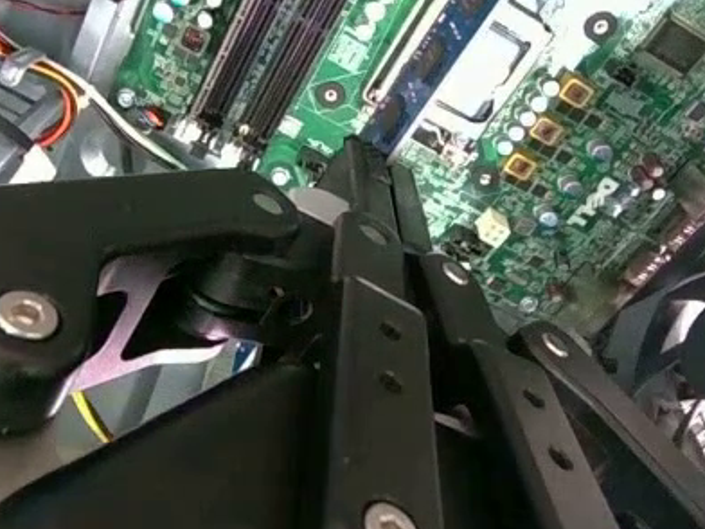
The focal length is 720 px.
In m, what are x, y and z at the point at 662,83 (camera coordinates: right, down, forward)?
(0.121, -0.071, 0.282)

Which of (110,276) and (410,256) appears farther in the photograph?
(410,256)

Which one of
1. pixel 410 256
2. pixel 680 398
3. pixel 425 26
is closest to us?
pixel 410 256

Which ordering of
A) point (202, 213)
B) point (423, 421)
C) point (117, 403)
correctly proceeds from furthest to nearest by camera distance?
1. point (117, 403)
2. point (202, 213)
3. point (423, 421)

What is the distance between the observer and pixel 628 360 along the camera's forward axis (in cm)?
27.2

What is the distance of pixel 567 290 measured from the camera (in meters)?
0.338

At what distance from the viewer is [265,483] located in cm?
7.4

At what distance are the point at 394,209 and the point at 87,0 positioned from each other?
0.666 feet

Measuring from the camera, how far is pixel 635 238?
0.323m

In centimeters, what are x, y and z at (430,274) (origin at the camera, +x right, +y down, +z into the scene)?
(1.4, 0.2, 13.0)

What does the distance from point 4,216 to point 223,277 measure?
0.120 feet

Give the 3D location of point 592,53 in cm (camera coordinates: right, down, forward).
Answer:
(9.3, -8.2, 27.7)

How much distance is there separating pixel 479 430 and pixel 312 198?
0.209 feet

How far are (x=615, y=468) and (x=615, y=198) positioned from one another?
0.223m

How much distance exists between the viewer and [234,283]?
11.3 centimetres

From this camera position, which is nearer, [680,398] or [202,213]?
[202,213]

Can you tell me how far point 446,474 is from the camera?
8.9 centimetres

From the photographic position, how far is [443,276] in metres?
0.132

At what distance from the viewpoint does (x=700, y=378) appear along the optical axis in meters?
0.233

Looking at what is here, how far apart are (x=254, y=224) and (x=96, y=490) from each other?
0.184ft

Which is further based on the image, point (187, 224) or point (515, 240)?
point (515, 240)

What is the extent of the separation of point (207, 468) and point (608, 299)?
299mm

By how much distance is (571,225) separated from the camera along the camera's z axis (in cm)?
32.0
